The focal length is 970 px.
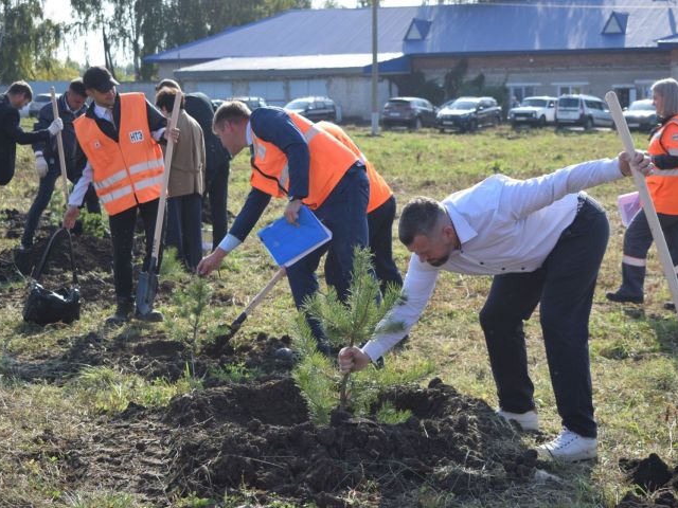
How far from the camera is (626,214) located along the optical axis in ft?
26.5

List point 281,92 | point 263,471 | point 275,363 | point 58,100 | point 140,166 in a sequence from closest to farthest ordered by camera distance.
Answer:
point 263,471, point 275,363, point 140,166, point 58,100, point 281,92

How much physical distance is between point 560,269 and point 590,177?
20.9 inches

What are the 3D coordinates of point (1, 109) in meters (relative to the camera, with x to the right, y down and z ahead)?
(-3.12, -1.34, 8.99)

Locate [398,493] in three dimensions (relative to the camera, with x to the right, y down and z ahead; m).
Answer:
(0.25, 1.02, 4.12)

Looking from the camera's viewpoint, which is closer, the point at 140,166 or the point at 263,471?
the point at 263,471

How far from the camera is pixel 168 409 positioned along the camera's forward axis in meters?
4.96

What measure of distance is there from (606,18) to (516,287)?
4445 cm

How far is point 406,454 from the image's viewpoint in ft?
14.2

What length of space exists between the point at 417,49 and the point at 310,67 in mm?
5679

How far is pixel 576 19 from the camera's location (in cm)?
4693

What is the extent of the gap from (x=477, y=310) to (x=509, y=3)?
44.9m

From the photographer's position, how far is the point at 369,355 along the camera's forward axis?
14.4ft

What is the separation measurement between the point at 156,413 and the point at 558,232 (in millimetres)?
2256

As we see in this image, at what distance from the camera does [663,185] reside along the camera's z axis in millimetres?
7543

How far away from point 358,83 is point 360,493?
42.3 meters

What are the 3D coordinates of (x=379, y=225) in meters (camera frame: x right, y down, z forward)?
(0.27, -0.18, 6.38)

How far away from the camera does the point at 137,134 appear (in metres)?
7.33

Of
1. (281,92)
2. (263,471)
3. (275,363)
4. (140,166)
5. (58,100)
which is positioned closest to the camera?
(263,471)

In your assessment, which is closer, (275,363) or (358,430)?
(358,430)

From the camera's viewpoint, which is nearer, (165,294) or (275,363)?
(275,363)

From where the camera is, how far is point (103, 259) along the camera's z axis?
9492 millimetres

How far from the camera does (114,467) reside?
4.42m
